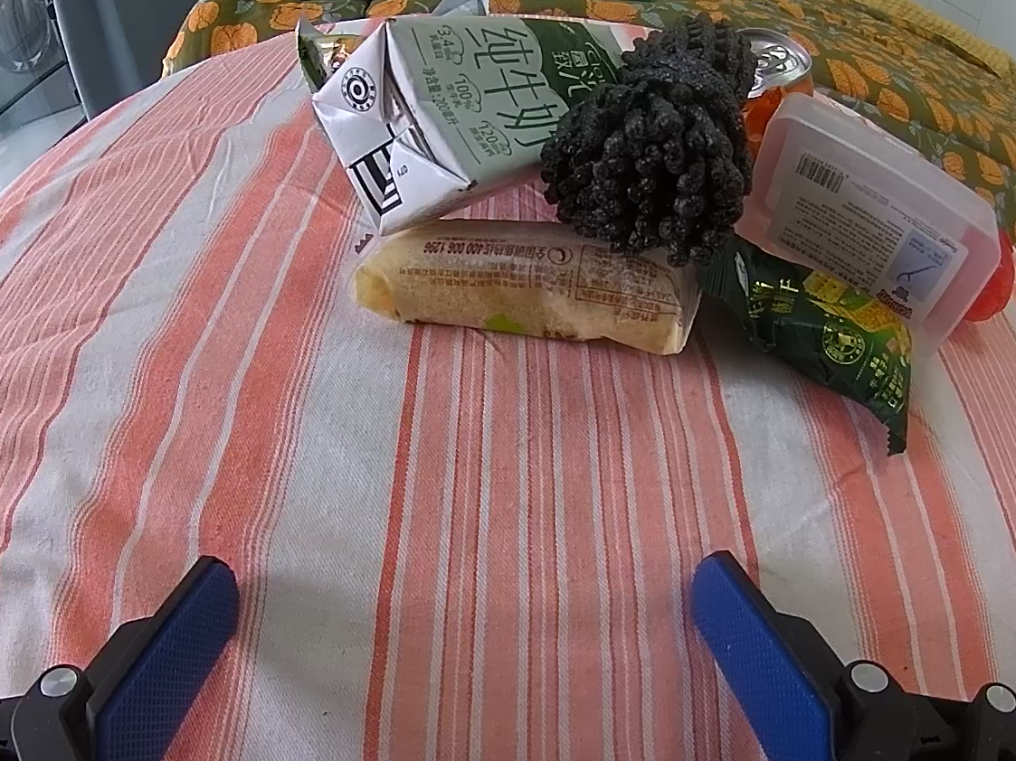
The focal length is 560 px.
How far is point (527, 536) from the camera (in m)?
0.12
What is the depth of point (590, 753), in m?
0.09
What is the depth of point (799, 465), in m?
0.13
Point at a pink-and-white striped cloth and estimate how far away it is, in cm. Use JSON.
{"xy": [465, 731], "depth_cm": 9.4}
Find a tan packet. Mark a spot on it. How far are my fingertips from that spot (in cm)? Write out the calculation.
Where the fingertips would meet: pixel (465, 556), depth: about 13.1 cm
Tan packet: pixel (530, 278), depth: about 13.5 cm
Forward = object depth - fingertip depth = 13.5 - 13.1 = 0.4 cm
Right of the fingertips: about 1.6 cm
Down from the fingertips: about -6.8 cm
Straight-line distance = sqrt(forward^2 + right^2 + down^2) = sqrt(0.4^2 + 1.6^2 + (-6.8)^2) = 7.0 cm
